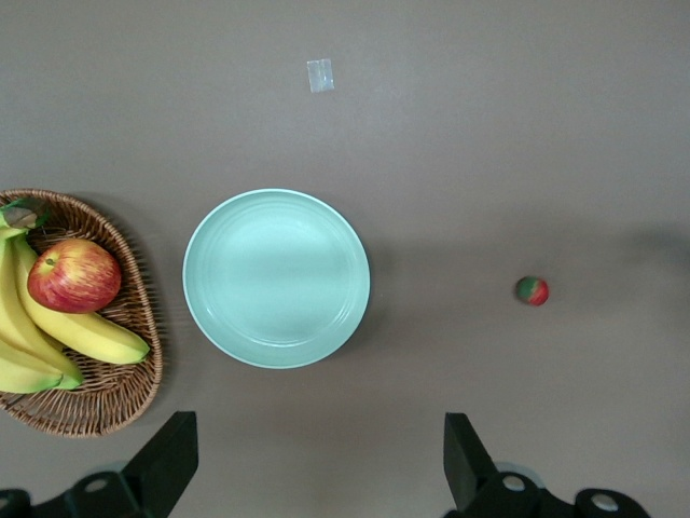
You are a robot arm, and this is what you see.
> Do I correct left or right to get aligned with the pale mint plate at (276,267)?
left
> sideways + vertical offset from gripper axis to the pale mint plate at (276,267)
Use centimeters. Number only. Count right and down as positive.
[-6.9, -3.2]
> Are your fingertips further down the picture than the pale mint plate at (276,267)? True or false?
true
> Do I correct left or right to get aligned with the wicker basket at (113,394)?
left
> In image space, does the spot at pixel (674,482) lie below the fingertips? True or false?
true
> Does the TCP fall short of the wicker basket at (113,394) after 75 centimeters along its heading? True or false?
false
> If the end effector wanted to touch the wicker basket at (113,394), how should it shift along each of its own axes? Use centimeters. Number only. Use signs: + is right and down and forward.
[-26.4, 11.7, 30.9]
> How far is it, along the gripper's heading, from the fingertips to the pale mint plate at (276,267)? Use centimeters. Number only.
30.0
